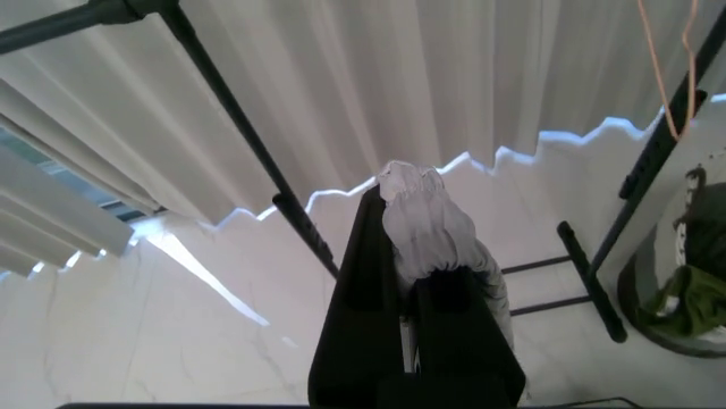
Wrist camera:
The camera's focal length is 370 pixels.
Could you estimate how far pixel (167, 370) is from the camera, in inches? Maybe 53.1 in.
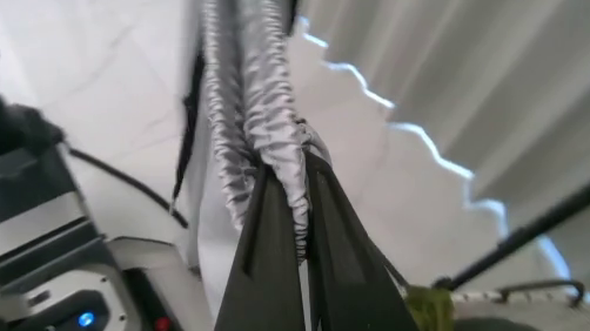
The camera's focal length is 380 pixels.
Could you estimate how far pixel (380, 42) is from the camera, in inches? Maybe 59.9 in.
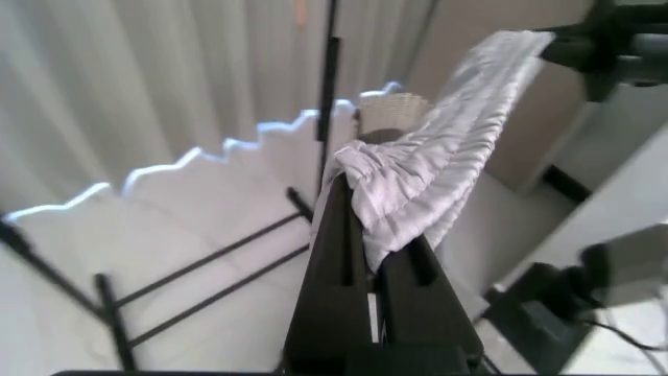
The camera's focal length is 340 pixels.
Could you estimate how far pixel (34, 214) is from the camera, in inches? Maybe 47.8 in.
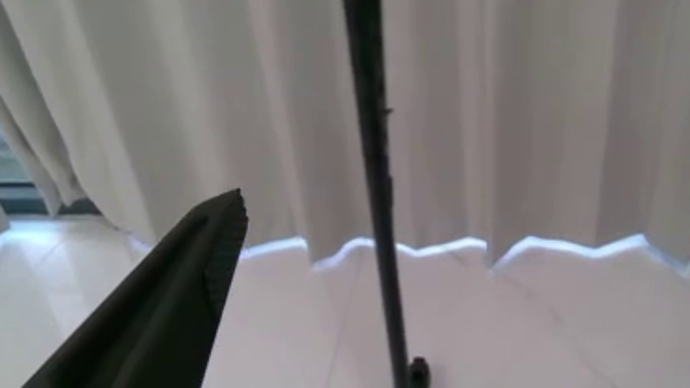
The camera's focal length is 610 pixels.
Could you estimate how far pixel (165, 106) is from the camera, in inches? Maybe 54.9 in.
